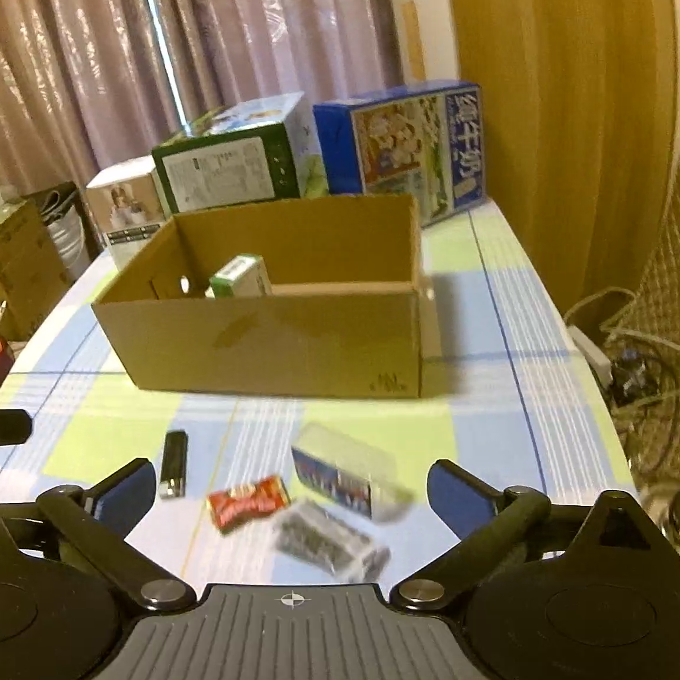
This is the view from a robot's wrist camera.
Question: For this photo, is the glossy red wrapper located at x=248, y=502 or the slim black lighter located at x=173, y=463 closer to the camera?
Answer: the glossy red wrapper

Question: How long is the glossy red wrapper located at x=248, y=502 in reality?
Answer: 6.8 centimetres

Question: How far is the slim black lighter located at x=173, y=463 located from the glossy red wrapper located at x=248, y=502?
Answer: 10.0 centimetres

